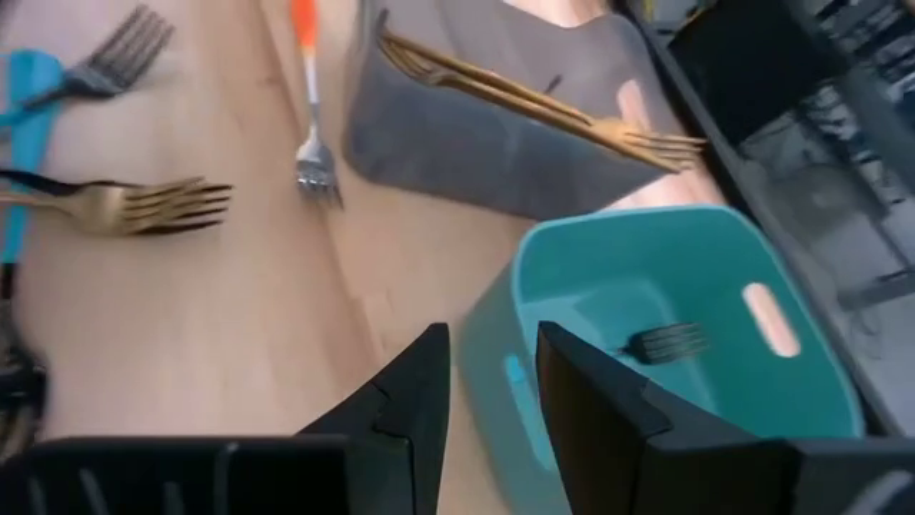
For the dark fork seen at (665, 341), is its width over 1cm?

yes

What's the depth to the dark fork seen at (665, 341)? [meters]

Close to 0.310m.

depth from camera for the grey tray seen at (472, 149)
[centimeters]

Its depth is about 25.4cm.

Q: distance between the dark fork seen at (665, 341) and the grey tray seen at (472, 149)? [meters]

approx 0.184m

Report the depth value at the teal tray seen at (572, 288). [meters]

0.296m.

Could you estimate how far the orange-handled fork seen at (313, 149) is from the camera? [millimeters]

The camera is 262mm from the orange-handled fork seen at (313, 149).

